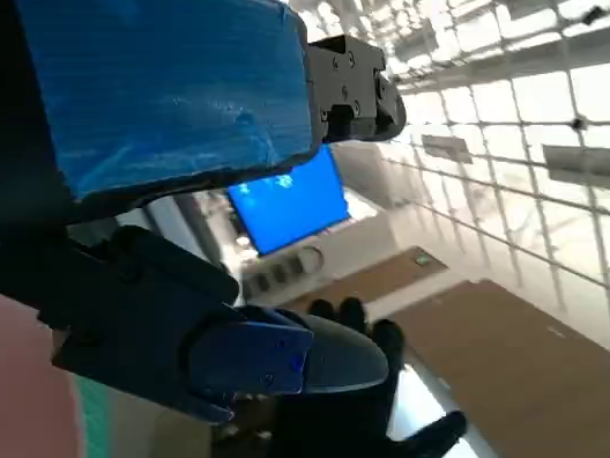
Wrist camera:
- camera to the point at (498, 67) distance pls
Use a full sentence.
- From the lens, the point at (498, 67) is about 342 cm away.
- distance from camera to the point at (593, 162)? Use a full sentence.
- The z-distance from the camera to the point at (593, 162) is 294 cm.
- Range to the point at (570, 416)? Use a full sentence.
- Measured from the camera, the point at (570, 416) is 240 cm away.
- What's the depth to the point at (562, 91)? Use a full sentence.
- Relative to the camera, the point at (562, 91) sits at a depth of 297 cm.
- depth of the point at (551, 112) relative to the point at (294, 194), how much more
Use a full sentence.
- The depth of the point at (551, 112) minus the depth of the point at (294, 194) comes out to 178 cm.
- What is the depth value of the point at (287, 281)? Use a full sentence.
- The distance between the camera and the point at (287, 281) comes out to 442 cm.
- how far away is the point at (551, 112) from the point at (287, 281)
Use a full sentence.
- Measured point to point, the point at (287, 281) and the point at (551, 112) are 266 cm apart.
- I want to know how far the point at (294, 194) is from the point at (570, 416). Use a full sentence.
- The segment joining the point at (294, 194) and the point at (570, 416) has a length of 214 cm.
